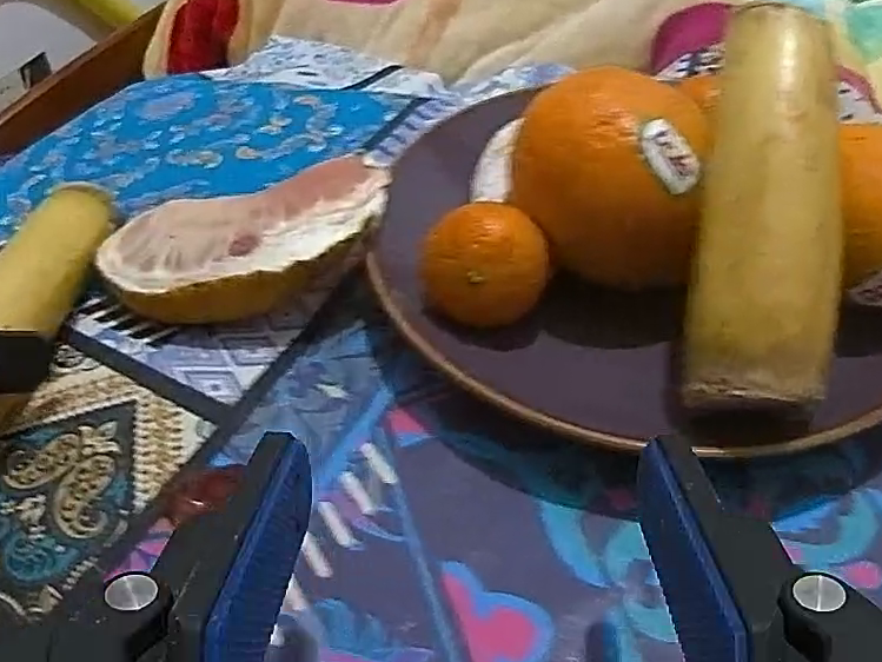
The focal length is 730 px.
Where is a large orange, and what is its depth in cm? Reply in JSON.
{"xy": [610, 145], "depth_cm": 17.9}
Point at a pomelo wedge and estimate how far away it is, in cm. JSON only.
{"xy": [192, 257], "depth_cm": 21.5}
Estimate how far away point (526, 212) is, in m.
0.197
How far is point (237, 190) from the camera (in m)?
0.286
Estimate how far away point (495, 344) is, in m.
0.192
